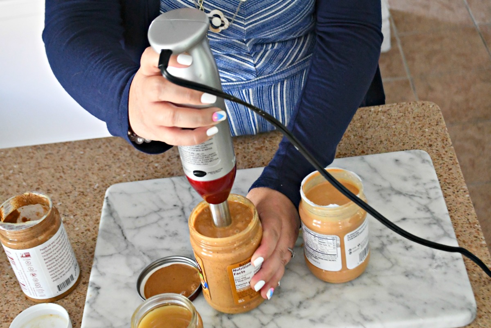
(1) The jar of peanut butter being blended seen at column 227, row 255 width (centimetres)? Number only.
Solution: 7.2
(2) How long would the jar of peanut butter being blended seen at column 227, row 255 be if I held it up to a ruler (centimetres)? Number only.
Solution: 13.8
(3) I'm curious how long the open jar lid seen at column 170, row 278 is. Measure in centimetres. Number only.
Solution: 8.1
